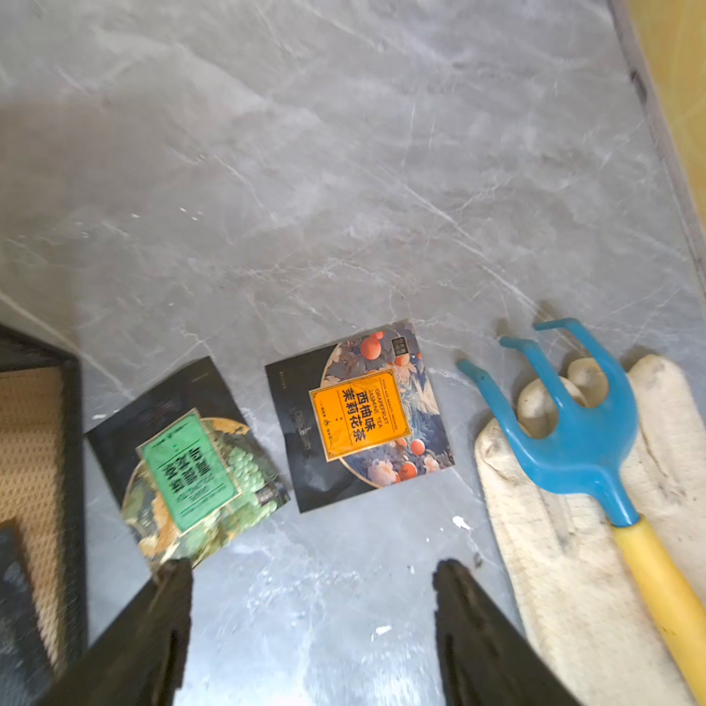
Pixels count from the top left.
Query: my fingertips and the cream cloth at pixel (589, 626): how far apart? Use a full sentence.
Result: The separation between the fingertips and the cream cloth at pixel (589, 626) measures 8.4 in.
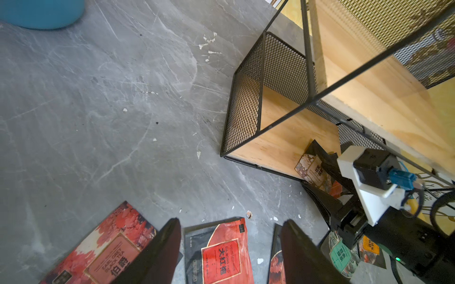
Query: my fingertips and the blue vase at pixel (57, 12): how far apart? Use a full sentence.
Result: The separation between the fingertips and the blue vase at pixel (57, 12) measures 10.7 in.
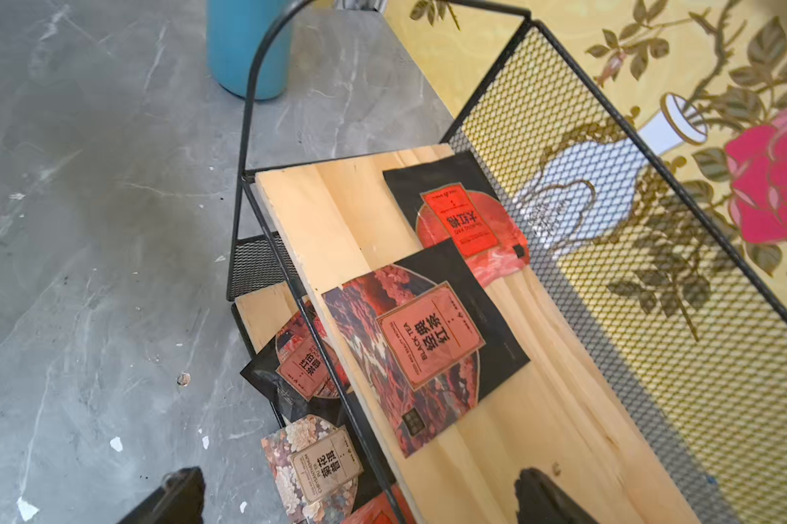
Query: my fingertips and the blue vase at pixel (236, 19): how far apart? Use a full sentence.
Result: The separation between the fingertips and the blue vase at pixel (236, 19) measures 16.9 in.
